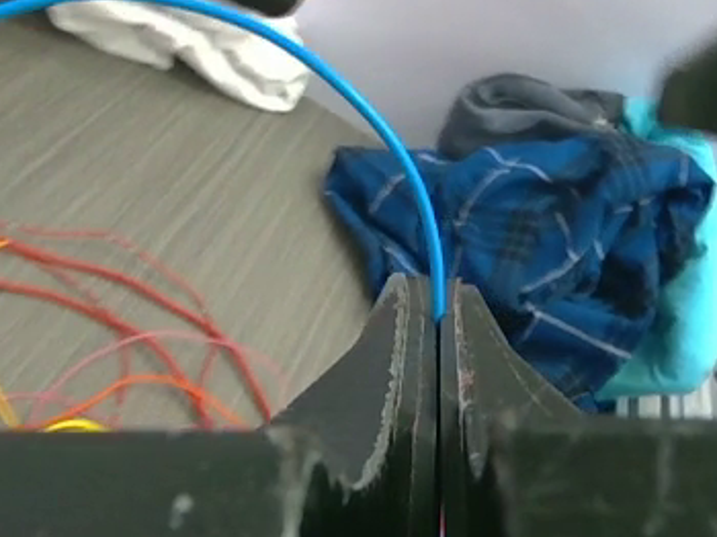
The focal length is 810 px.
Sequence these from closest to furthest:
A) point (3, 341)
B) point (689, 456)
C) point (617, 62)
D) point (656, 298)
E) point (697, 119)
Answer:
point (689, 456) < point (697, 119) < point (3, 341) < point (656, 298) < point (617, 62)

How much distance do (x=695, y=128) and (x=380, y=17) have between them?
533 millimetres

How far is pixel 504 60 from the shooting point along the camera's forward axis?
2.133ft

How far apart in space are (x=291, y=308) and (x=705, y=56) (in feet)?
1.245

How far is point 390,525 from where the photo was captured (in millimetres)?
50

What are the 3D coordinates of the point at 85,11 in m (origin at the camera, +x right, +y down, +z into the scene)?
(-0.186, -0.177, 0.560)

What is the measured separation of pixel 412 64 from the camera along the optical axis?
0.679 meters

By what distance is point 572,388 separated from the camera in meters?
0.532

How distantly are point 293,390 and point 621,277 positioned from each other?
23.8 centimetres

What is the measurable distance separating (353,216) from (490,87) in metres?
0.137

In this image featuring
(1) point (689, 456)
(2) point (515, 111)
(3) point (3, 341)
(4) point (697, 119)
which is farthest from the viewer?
(2) point (515, 111)

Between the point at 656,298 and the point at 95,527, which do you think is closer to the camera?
the point at 95,527

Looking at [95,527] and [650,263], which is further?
[650,263]

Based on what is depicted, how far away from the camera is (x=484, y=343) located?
0.347 feet

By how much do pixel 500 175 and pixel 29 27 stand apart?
347 millimetres

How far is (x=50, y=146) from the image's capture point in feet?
1.701

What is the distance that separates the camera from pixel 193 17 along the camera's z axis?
56.7 cm

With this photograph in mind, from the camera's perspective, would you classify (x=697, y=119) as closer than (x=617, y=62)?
Yes

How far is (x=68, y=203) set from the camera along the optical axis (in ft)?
1.623

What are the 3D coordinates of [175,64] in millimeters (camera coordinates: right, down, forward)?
(-139, -157, 624)

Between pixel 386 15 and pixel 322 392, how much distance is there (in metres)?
0.613

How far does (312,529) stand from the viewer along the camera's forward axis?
38mm

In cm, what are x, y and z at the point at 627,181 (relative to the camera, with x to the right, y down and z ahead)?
(18.1, -5.8, 52.1)
